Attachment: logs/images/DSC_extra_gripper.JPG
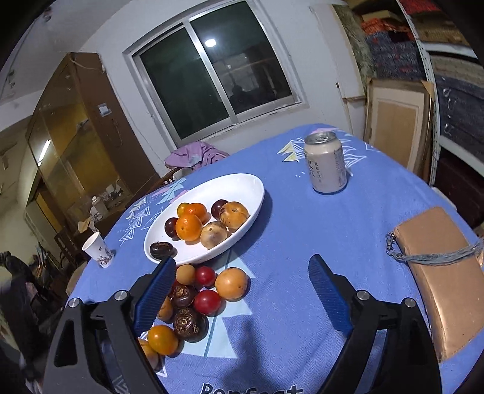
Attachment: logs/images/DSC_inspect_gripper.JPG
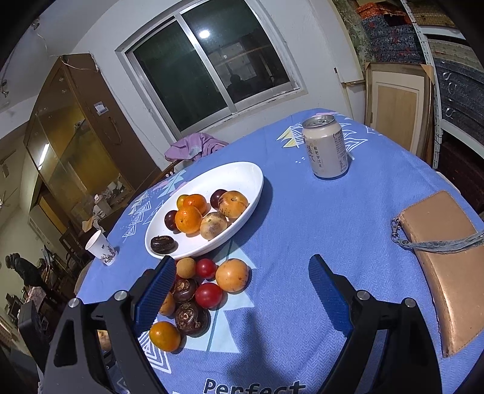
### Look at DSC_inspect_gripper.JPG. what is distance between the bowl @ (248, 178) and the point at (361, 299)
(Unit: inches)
12.2 in.

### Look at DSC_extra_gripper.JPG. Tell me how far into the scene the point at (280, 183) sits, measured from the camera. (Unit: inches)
14.7 in.

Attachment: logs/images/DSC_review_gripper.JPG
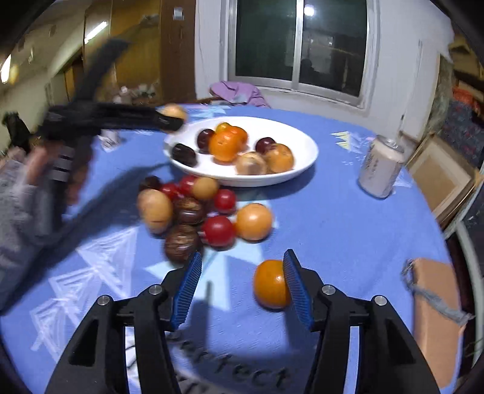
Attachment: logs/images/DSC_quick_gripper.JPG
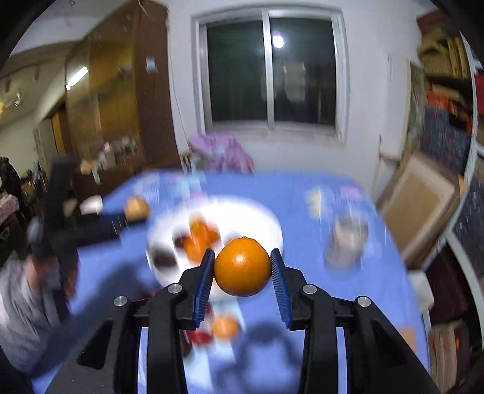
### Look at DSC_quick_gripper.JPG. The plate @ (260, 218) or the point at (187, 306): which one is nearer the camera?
The point at (187, 306).

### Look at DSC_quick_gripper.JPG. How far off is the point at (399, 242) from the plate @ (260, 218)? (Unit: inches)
42.3 in.

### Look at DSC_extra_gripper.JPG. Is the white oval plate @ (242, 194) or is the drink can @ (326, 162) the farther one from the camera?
The white oval plate.

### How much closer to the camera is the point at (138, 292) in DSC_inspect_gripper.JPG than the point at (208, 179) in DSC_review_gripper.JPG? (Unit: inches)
5.2 in.

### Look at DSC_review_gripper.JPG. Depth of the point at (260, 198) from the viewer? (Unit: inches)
9.3 in.

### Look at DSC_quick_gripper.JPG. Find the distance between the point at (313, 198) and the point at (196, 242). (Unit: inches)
13.2 in.

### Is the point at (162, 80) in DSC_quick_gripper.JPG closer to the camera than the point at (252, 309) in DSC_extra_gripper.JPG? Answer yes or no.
No.

